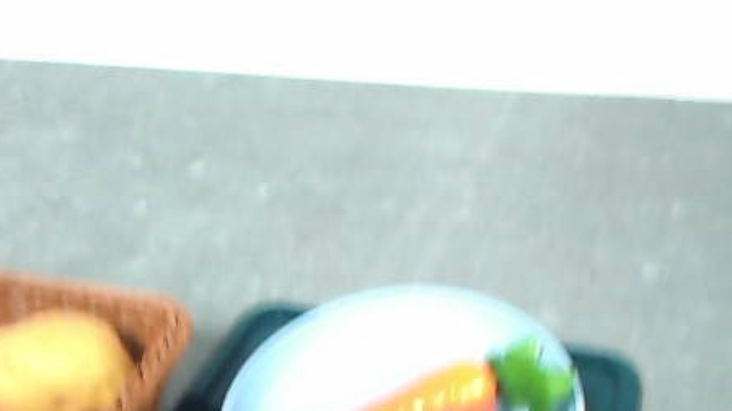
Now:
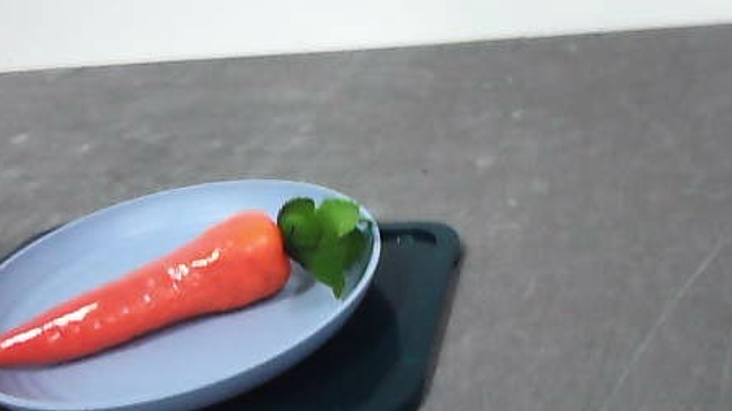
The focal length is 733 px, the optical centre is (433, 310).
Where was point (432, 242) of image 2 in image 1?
[614, 378]
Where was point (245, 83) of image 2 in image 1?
[401, 123]
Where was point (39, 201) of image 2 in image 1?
[234, 257]
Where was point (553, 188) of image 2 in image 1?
[721, 317]
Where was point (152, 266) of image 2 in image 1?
[385, 400]
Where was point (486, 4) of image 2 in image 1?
[644, 61]
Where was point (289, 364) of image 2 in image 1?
out of view
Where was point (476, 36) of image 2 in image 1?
[628, 89]
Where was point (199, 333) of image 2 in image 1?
out of view
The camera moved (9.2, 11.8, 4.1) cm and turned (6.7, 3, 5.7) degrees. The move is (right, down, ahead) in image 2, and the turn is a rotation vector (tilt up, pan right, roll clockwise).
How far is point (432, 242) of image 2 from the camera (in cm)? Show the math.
Match in image 1: (614, 378)
Lens distortion: small
Corrected for the turn = (614, 378) rotated by (-6.7, -3, -5.7) degrees = (587, 448)
Parallax in y = 448 - 242 = 206 px
Pixels from centre = 448 - 310 = 138 px
Depth = (focal length * move down - pixels from centre * move ahead) / parallax = (733 * 11.8 - 138 * 4.1) / 206 = (8649.4 - 565.8) / 206 = 8083.6 / 206 = 39.2 cm
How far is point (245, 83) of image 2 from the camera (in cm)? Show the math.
Match in image 1: (401, 123)
Lens distortion: small
Corrected for the turn = (401, 123) rotated by (-6.7, -3, -5.7) degrees = (350, 217)
Parallax in y = 217 - 83 = 134 px
Pixels from centre = 217 - 310 = -93 px
Depth = (focal length * move down - pixels from centre * move ahead) / parallax = (733 * 11.8 - (-93) * 4.1) / 134 = (8649.4 - (-381.3)) / 134 = 9030.7 / 134 = 67.4 cm
